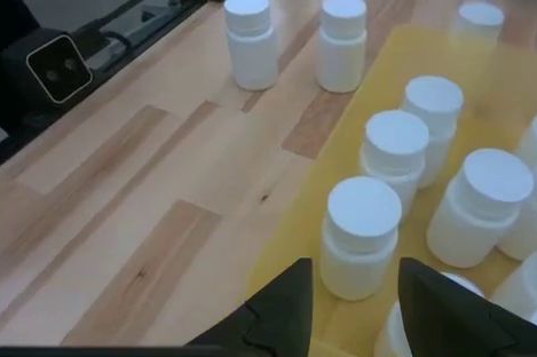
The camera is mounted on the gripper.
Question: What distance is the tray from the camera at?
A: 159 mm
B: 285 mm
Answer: B: 285 mm

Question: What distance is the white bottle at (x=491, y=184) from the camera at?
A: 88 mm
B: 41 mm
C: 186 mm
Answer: C: 186 mm

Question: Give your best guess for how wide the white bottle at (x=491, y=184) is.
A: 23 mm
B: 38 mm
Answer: B: 38 mm

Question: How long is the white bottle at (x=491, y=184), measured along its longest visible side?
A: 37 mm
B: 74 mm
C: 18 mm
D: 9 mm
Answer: B: 74 mm

